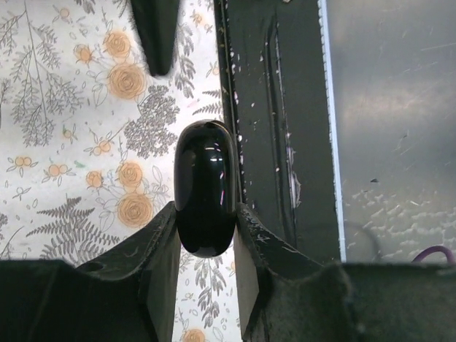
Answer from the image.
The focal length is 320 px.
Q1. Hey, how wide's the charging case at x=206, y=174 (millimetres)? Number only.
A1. 22

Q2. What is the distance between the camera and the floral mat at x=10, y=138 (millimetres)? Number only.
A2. 336

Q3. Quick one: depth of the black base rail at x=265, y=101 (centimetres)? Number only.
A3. 38.4

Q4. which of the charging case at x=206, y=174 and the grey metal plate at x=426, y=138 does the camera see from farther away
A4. grey metal plate

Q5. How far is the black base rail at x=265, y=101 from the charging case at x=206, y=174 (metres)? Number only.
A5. 0.293

